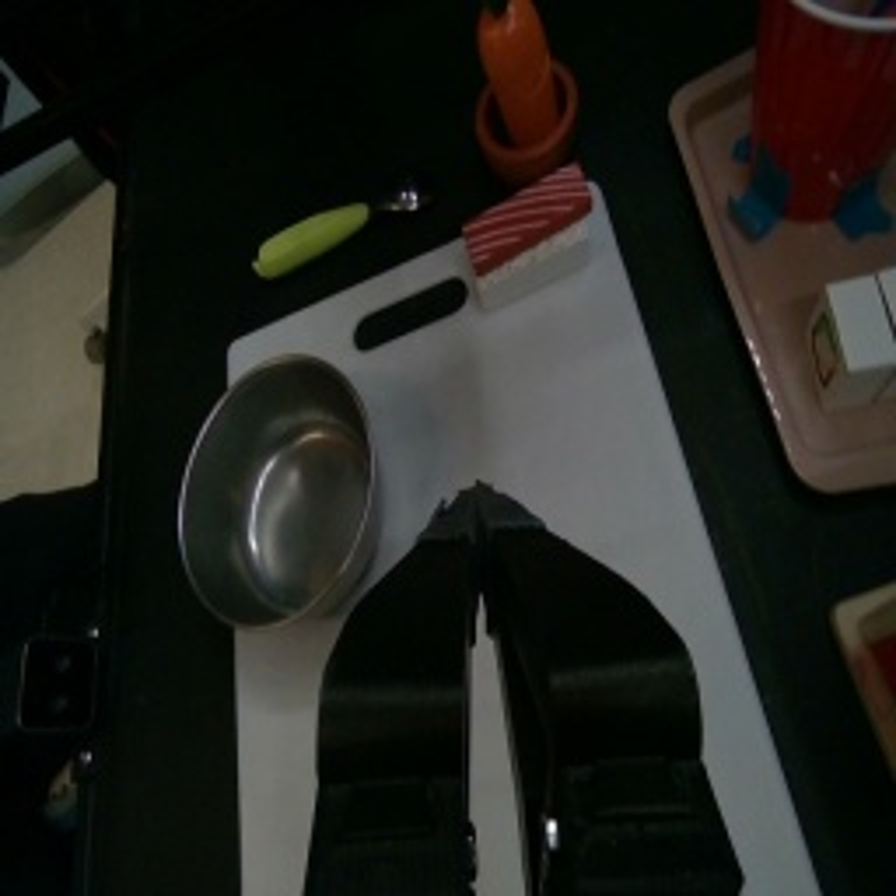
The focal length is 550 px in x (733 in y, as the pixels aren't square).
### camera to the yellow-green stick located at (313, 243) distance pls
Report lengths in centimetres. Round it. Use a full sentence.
Along the camera's viewing axis, the yellow-green stick located at (313, 243) is 39 centimetres out.

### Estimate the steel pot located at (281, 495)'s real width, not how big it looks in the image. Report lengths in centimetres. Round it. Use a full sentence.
The physical width of the steel pot located at (281, 495) comes out to 11 centimetres.

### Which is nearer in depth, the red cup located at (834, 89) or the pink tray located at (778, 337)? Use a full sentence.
Between the red cup located at (834, 89) and the pink tray located at (778, 337), the lens is nearest to the red cup.

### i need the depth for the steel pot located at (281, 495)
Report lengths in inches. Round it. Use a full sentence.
The estimated depth of the steel pot located at (281, 495) from the camera is 14 inches.

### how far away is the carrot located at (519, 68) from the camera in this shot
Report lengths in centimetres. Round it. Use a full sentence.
From the viewpoint of this photo, the carrot located at (519, 68) is 31 centimetres away.

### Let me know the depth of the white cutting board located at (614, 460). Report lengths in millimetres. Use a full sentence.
In camera coordinates, the white cutting board located at (614, 460) has a depth of 302 millimetres.

